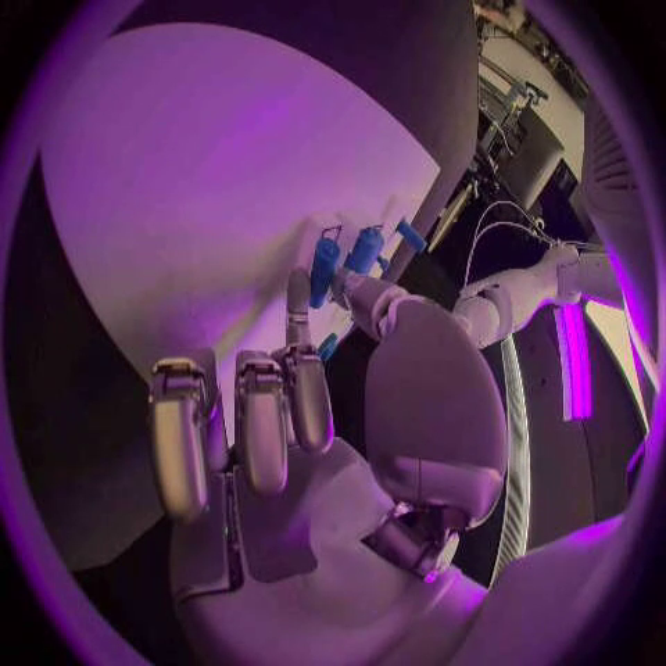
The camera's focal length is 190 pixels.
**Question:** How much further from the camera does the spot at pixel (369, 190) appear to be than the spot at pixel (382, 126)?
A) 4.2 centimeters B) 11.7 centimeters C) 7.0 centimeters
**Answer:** A

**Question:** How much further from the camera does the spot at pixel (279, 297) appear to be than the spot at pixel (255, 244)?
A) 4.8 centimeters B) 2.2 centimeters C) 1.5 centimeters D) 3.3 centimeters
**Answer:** A

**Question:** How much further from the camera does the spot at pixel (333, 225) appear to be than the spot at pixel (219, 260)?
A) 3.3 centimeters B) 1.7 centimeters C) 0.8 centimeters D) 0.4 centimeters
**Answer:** A

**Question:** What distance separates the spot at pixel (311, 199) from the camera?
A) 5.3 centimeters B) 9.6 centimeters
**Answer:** B

